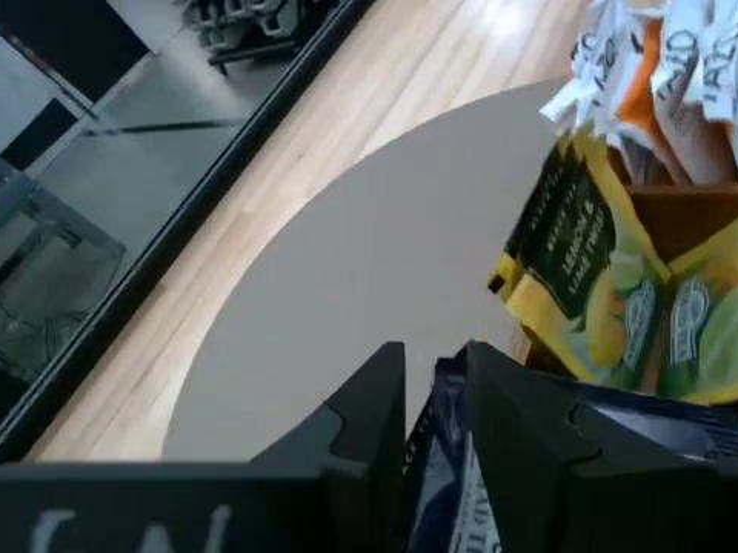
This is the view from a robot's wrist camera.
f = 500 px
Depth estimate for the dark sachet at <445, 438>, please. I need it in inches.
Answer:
Somewhere near 4.5 in.
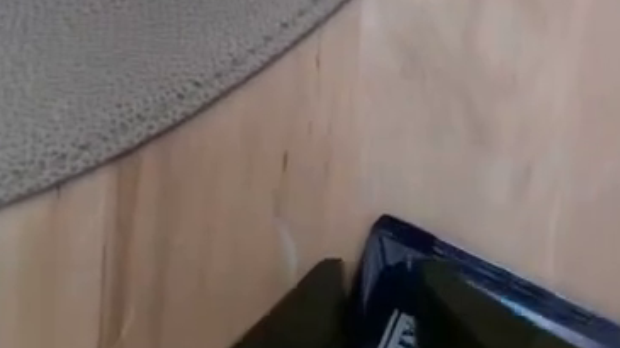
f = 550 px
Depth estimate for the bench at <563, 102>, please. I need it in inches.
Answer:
Somewhere near 3.9 in.
